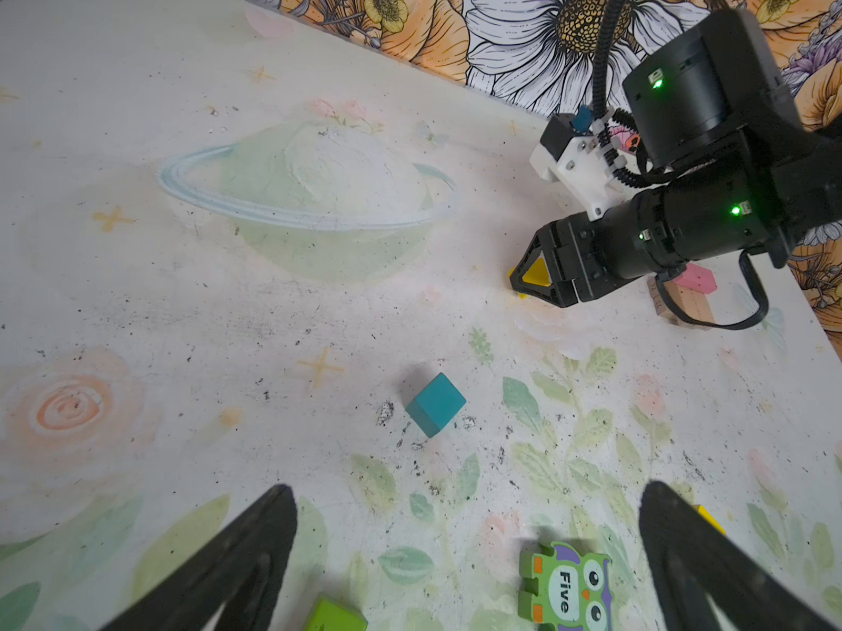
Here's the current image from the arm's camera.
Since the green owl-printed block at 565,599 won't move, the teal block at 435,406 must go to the right in the image to meet it.
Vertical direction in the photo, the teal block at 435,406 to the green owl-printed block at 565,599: down.
